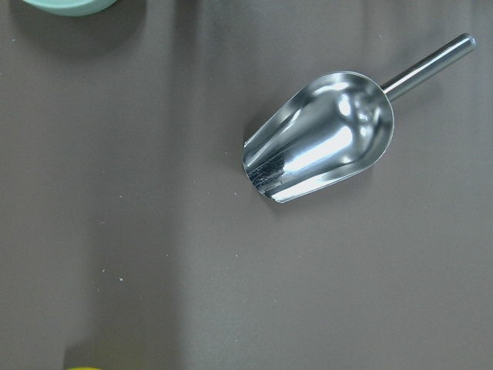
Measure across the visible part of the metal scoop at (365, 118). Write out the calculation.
Actual size: about 8.5 cm
Opposite edges: (342, 71), (383, 152)
Apparent size = sqrt((383 - 342)^2 + (152 - 71)^2) = 91 px
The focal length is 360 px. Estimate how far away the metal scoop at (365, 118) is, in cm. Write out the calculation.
Depth = focal length * actual size / apparent size = 360 * 8.5 / 91 = 33.6 cm
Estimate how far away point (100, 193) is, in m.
0.35
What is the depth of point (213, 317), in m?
0.36
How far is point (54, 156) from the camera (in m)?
0.35
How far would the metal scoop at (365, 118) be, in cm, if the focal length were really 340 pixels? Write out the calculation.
Depth = focal length * actual size / apparent size = 340 * 8.5 / 91 = 31.8 cm
